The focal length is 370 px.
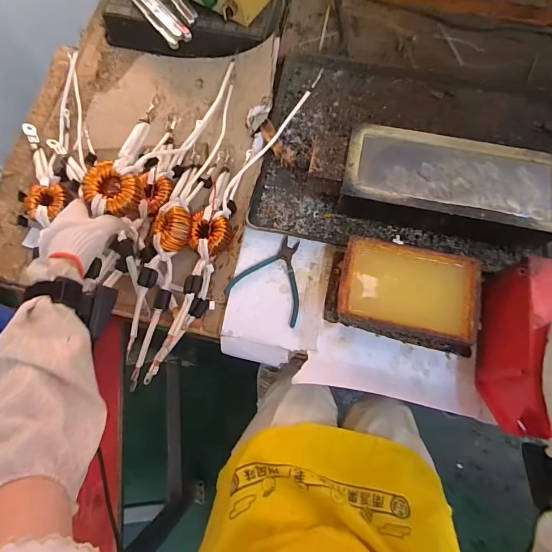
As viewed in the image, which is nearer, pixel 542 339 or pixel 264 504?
pixel 542 339

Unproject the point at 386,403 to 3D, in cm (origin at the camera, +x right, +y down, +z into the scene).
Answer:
(18.3, 21.3, 61.2)

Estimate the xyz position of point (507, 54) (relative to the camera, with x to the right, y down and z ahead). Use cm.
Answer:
(49.7, -47.7, 79.0)

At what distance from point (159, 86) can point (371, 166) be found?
0.496 metres

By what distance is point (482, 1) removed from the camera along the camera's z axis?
31.62 inches

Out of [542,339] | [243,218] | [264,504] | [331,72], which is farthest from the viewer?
[331,72]

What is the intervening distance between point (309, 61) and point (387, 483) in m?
0.793

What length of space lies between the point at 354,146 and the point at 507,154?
248mm

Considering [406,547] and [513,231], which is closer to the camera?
[406,547]

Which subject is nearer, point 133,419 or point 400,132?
point 400,132

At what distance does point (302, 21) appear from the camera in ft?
2.671

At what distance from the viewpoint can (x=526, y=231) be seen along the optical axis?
0.600 meters

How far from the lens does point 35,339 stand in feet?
1.233

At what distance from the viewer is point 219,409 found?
4.361ft

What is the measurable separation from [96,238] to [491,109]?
2.451 feet

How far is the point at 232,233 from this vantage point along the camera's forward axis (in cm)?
65.5

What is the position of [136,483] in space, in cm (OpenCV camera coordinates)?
(-36.9, 54.9, 97.1)

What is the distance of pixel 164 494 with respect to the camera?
995mm

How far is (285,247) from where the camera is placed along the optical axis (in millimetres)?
638

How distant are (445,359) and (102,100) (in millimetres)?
822

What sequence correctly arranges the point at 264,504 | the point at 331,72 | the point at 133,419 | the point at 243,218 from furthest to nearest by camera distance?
the point at 133,419
the point at 331,72
the point at 243,218
the point at 264,504

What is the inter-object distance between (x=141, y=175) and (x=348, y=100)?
1.403ft

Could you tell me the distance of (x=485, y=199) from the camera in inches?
22.52
